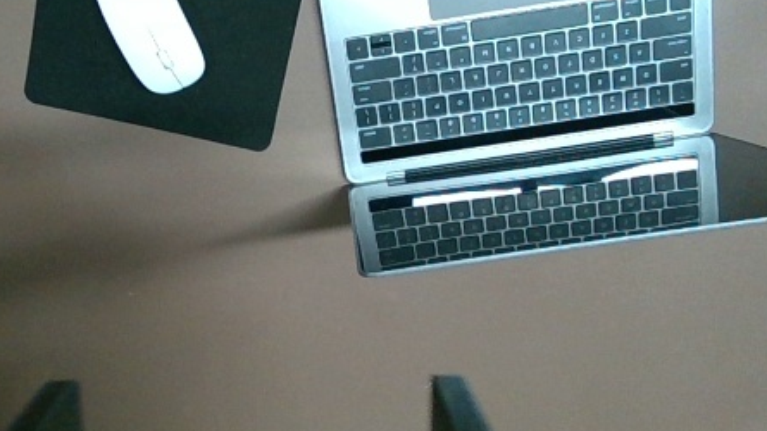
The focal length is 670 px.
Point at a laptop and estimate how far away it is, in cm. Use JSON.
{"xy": [519, 37], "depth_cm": 52.5}
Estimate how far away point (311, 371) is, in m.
0.601
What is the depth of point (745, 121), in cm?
54.3
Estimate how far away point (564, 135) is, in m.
0.543
